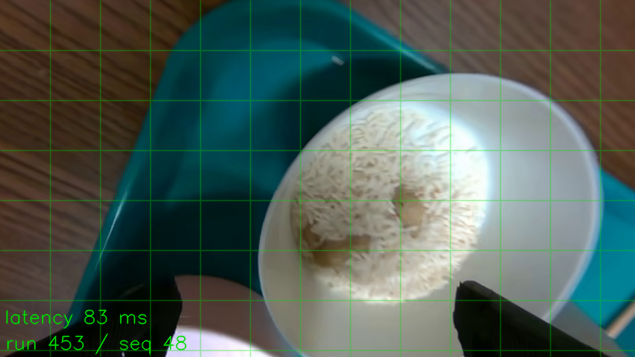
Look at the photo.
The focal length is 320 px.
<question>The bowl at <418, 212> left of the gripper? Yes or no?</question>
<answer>No</answer>
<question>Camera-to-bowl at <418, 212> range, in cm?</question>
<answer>Depth: 14.4 cm.</answer>
